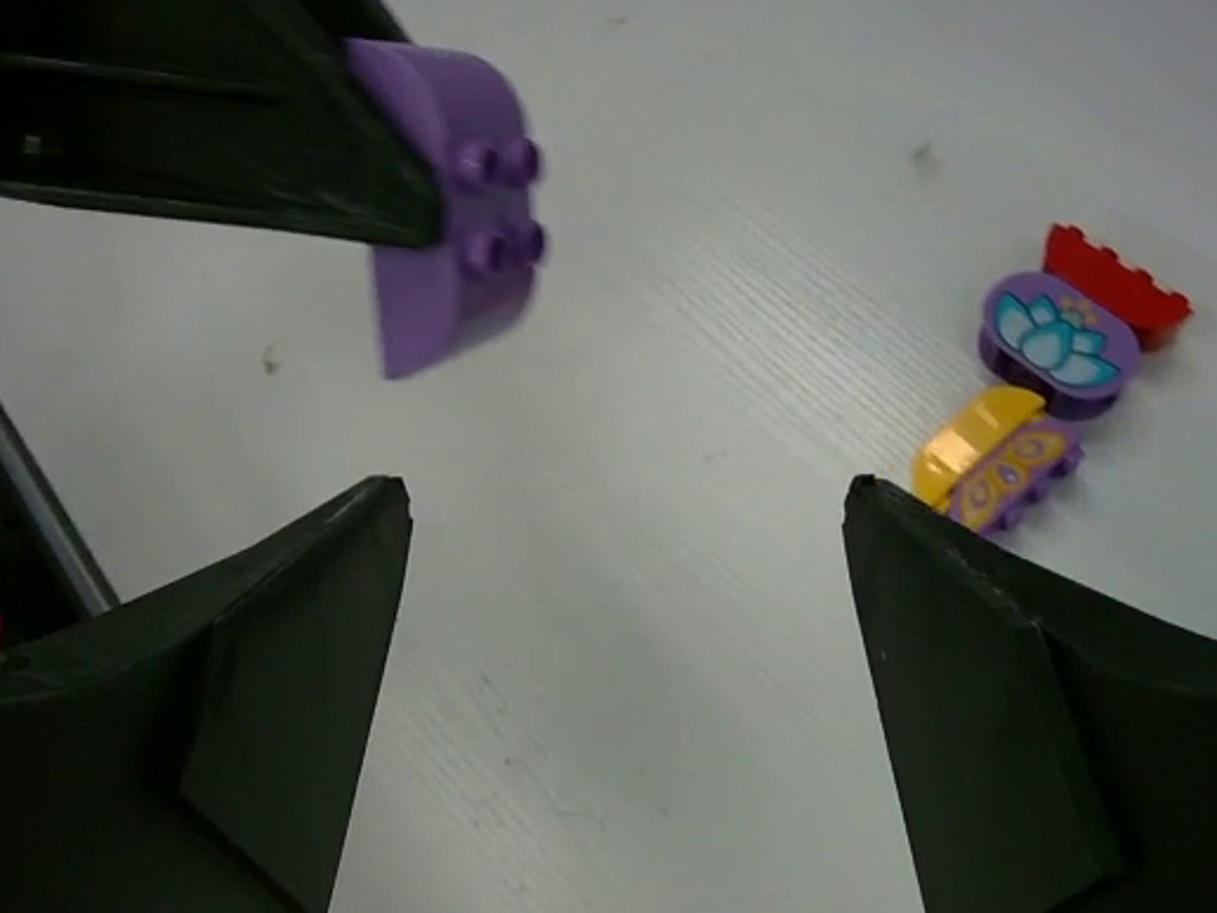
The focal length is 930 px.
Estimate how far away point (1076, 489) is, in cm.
37.1
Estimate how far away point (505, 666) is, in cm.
40.9
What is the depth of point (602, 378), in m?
0.45
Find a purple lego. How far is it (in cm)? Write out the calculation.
Location: (449, 298)
Opposite edges: (438, 49), (472, 345)
Size in the image = √((472 - 438)² + (345 - 49)²) = 298 px
Real size ≈ 5.5 cm
Depth = focal length · real size / size in the image = 930 · 5.5 / 298 = 17.2 cm
